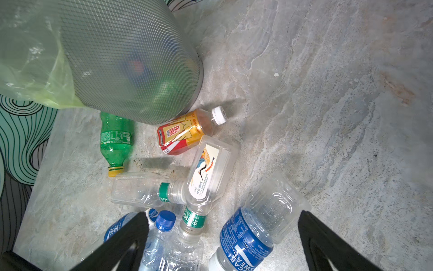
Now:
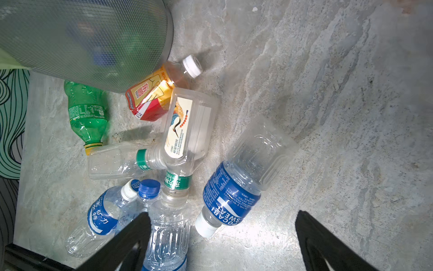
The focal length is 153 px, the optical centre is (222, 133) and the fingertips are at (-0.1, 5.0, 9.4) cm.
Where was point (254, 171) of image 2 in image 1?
[271, 226]
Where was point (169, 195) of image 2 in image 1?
[185, 231]
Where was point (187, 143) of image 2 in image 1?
[210, 187]
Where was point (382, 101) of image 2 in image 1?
[386, 175]
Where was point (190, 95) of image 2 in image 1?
[217, 144]
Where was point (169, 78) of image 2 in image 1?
[199, 125]
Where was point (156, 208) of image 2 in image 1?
[172, 242]
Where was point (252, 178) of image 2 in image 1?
[268, 232]
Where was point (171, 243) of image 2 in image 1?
out of view
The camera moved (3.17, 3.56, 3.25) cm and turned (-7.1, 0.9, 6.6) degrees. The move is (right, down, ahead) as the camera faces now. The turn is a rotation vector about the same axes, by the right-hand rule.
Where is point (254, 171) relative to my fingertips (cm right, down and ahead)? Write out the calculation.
Same point in image 1: (271, 226)
Lens distortion: small, but non-square pixels can throw off triangulation
Depth by eye ≈ 21.9 cm
Right of the camera ≈ 4.6 cm
Down from the camera ≈ 5.2 cm
From the fingertips = (right, down, depth) − fingertips = (4.6, 5.2, 21.9) − (-0.1, 5.0, 9.4) = (4.7, 0.2, 12.5) cm
Between the fingers? no
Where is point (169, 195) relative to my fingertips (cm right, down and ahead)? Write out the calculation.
Same point in image 1: (185, 231)
Lens distortion: small
With the camera's turn undone = (185, 231) rotated by (7.1, -0.9, -6.6) degrees = (195, 210)
Parallax in x = 195 − 169 = 26 px
Pixels from centre = 195 − 222 = -27 px
Depth = (focal length × move right − pixels from centre × move ahead) ÷ parallax = (153 × 3.17 − (-27) × 3.25) ÷ 26 = (485.01 − (-87.75)) ÷ 26 = 572.76 ÷ 26 = 22.0 cm
Right of the camera ≈ -7.6 cm
Down from the camera ≈ 8.4 cm
From the fingertips = (right, down, depth) − fingertips = (-7.6, 8.4, 22.0) − (-0.1, 5.0, 9.4) = (-7.5, 3.4, 12.6) cm
Between the fingers? no
